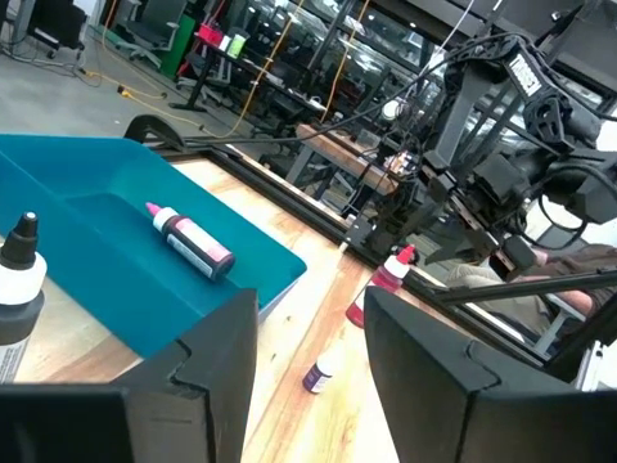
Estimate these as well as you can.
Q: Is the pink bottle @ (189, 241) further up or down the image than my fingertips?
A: The pink bottle @ (189, 241) is further up in the image.
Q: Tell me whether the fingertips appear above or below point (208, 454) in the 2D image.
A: The fingertips appear above point (208, 454) in the 2D image.
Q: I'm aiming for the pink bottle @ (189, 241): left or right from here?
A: Left for the pink bottle @ (189, 241).
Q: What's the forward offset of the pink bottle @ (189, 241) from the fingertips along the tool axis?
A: About 309 mm, forward only.
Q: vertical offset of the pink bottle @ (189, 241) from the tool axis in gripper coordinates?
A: It's 97 mm down.
